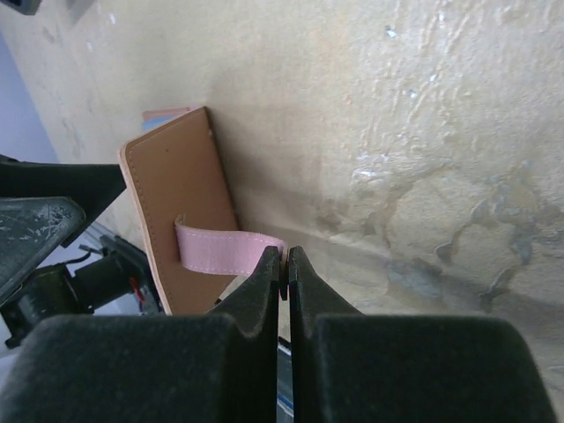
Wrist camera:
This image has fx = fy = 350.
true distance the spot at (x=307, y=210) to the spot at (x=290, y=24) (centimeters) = 8.1
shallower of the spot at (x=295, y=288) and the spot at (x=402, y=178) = spot at (x=295, y=288)
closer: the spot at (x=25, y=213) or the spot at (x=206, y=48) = spot at (x=25, y=213)
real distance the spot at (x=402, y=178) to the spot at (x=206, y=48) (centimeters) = 12.3
